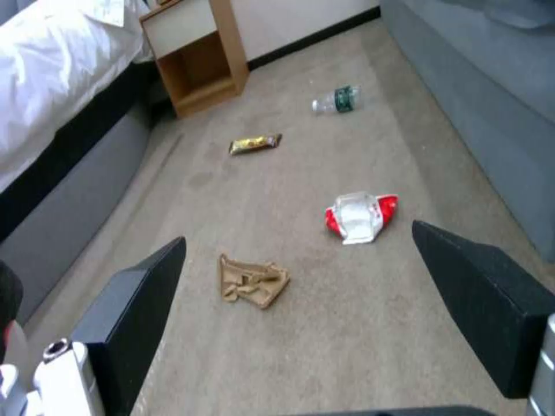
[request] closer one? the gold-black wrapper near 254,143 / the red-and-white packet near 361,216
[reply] The red-and-white packet.
